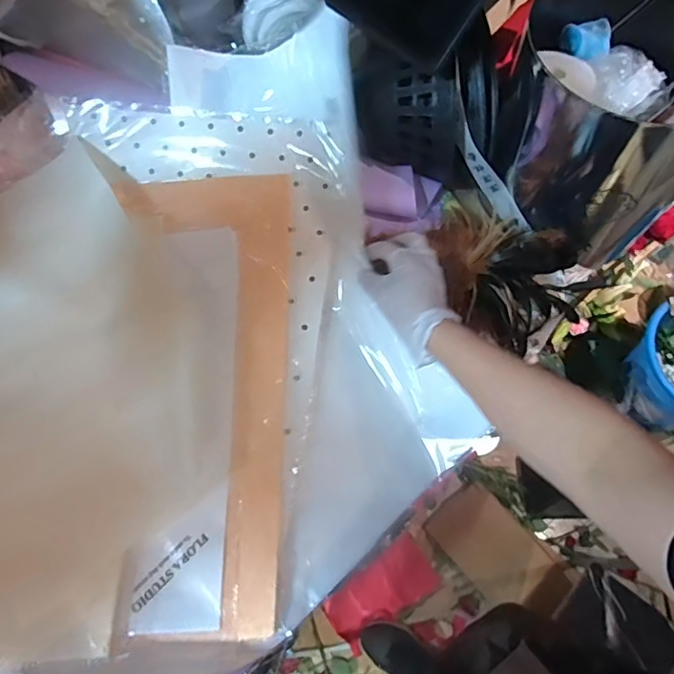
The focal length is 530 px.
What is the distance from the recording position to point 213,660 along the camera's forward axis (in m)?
0.496

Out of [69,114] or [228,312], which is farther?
[69,114]

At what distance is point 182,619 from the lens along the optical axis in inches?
19.90

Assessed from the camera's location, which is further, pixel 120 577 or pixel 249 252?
pixel 249 252

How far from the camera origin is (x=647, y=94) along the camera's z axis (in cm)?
59.4

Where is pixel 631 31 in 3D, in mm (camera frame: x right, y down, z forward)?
(381, -395, 666)

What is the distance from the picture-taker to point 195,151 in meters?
0.671

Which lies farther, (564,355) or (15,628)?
(564,355)

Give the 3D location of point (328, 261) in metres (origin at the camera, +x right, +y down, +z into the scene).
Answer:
(-0.009, -0.091, 0.638)

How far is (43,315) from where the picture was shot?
24.68 inches

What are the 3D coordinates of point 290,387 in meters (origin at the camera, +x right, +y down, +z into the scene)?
(-0.050, 0.055, 0.596)

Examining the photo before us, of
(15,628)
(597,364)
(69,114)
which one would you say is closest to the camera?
(15,628)

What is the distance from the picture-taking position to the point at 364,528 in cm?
57.4

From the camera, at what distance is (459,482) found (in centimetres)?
134.7

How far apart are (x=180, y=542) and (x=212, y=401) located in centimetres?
14.4

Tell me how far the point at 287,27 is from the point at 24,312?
18.72 inches

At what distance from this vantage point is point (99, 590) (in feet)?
1.657

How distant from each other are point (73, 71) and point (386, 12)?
1.413 feet

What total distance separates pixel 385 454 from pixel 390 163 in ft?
1.184

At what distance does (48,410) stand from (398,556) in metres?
0.980

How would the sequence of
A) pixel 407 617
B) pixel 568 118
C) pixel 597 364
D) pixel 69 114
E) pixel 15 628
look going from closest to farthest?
pixel 15 628
pixel 568 118
pixel 69 114
pixel 407 617
pixel 597 364

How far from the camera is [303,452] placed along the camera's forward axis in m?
0.581

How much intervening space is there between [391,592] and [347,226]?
99.7cm
